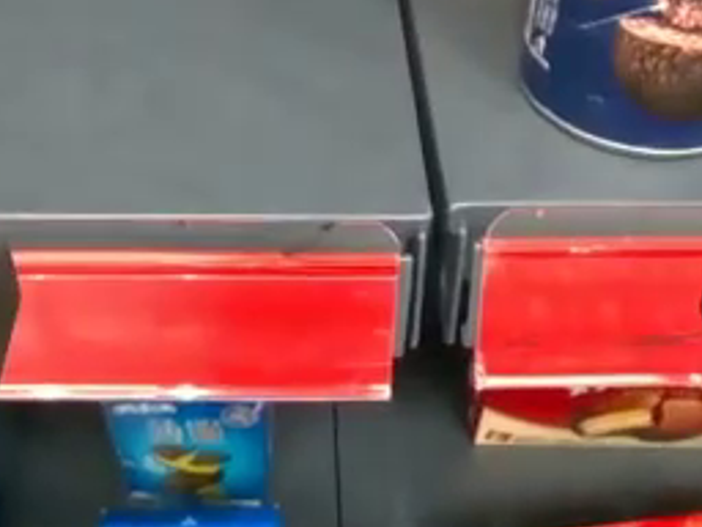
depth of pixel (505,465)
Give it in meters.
0.624 m
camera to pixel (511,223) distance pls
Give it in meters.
0.219 m
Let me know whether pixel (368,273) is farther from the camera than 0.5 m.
no
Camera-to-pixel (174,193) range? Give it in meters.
0.221 m
